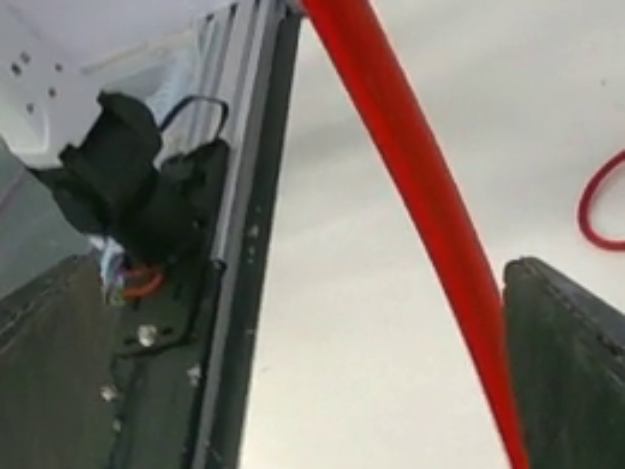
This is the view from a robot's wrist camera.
Is the surface at (335,294) or is the surface at (32,371) the farther one from the camera?

The surface at (335,294).

Order the surface at (520,395) and the surface at (438,116) by distance to the camera: which is closest?

The surface at (520,395).

Which is nearer in depth, the surface at (8,49) or the surface at (429,104)?

The surface at (8,49).

